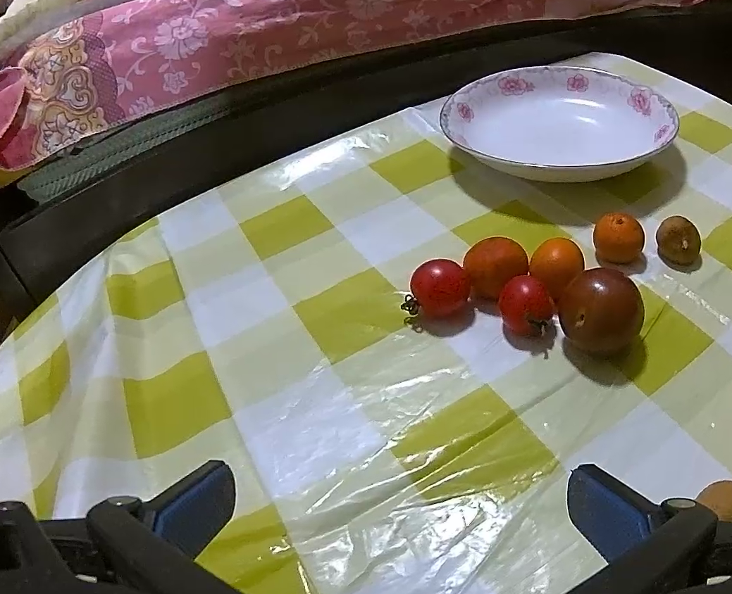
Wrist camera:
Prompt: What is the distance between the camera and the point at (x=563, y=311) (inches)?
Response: 9.2 in

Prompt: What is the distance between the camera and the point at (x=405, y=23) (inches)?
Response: 17.1 in

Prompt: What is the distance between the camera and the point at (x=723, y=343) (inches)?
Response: 8.7 in

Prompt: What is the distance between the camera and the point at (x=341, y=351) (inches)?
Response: 10.7 in

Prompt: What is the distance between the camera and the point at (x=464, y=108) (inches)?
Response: 16.1 in

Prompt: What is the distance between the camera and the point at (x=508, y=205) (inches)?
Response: 13.4 in

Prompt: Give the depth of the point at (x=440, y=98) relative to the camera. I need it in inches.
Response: 18.0 in

